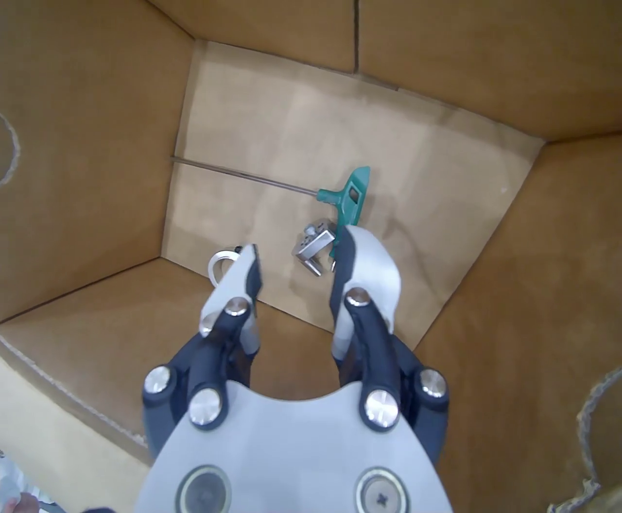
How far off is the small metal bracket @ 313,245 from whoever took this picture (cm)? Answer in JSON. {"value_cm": 19.8}
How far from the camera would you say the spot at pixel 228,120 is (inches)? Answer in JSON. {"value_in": 7.9}
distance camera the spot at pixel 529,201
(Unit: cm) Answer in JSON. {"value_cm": 14.6}
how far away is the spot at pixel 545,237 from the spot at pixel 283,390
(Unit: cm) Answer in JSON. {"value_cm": 19.4}
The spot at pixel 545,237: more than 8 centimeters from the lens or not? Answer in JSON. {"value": true}
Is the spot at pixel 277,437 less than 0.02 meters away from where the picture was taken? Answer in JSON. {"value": false}
